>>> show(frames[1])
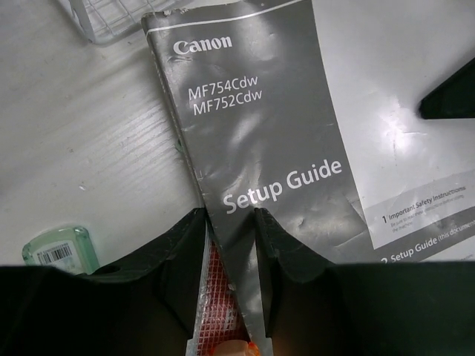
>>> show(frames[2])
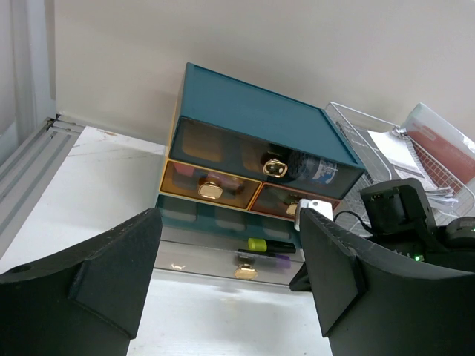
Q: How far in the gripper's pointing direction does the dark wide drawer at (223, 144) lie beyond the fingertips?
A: ~24.0 cm
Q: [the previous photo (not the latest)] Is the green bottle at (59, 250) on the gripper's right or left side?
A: Left
